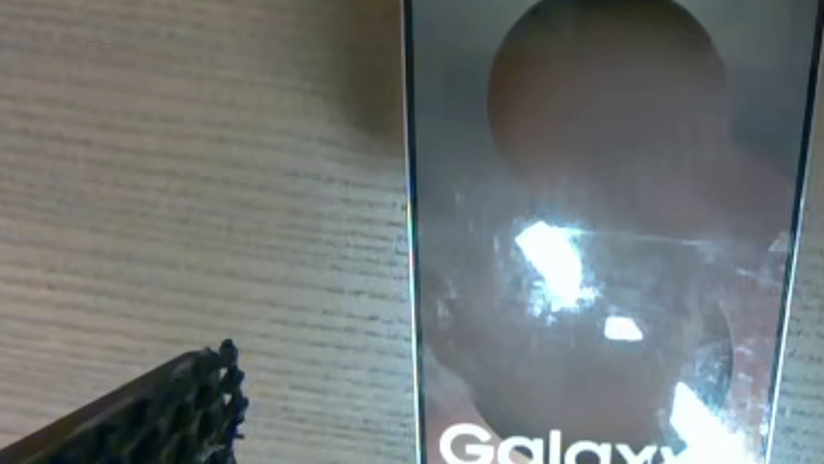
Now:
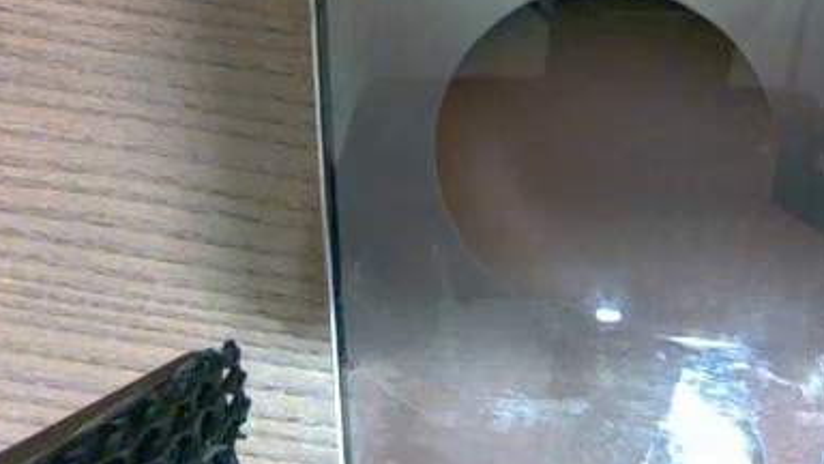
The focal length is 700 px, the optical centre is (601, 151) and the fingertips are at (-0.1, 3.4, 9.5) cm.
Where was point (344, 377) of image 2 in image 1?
[417, 274]
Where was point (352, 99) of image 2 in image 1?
[428, 66]
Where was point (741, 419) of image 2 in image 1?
[712, 302]
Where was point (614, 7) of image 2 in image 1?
out of view
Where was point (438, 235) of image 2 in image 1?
[490, 166]
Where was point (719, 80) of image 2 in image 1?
[689, 48]
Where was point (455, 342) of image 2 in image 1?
[501, 244]
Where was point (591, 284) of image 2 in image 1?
[600, 201]
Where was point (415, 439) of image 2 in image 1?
[469, 324]
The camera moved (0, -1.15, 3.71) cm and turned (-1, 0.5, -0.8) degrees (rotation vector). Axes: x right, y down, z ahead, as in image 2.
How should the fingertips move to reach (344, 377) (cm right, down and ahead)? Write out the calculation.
In image 1: (417, 274)
Lens distortion: small
Corrected for the turn = (417, 274) rotated by (1, -0.5, 0.8) degrees = (409, 259)
Disparity in y = 259 - 377 = -118 px
Pixels from centre = 259 - 151 = 108 px
Depth = (focal length × move down - pixels from centre × move ahead) / disparity = (700 × (-1.15) - 108 × 3.71) / (-118) = (-805 - 400.68) / (-118) = -1205.68 / (-118) = 10.2 cm
Right of the camera = (x - centre x) × depth / focal length = (344 - 601) × 10.2 / 700 = -3.7 cm
Down from the camera = (y - centre y) × depth / focal length = (377 - 151) × 10.2 / 700 = 3.3 cm
From the fingertips = (right, down, depth) - fingertips = (-3.7, 3.3, 10.2) - (-0.1, 3.4, 9.5) = (-3.6, -0.1, 0.7) cm
Between the fingers? maybe
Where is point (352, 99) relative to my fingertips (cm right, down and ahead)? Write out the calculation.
In image 1: (428, 66)
Lens distortion: small
Corrected for the turn = (428, 66) rotated by (1, -0.5, 0.8) degrees = (422, 51)
Disparity in x = 422 - 352 = 70 px
Pixels from centre = 422 - 601 = -179 px
Depth = (focal length × move right - pixels from centre × move ahead) / disparity = (700 × 0 - (-179) × 3.71) / 70 = (0 - (-664.09)) / 70 = 664.09 / 70 = 9.5 cm
Right of the camera = (x - centre x) × depth / focal length = (352 - 601) × 9.5 / 700 = -3.4 cm
Down from the camera = (y - centre y) × depth / focal length = (99 - 151) × 9.5 / 700 = -0.7 cm
From the fingertips = (right, down, depth) - fingertips = (-3.4, -0.7, 9.5) - (-0.1, 3.4, 9.5) = (-3.3, -4.1, 0.0) cm
Between the fingers? no
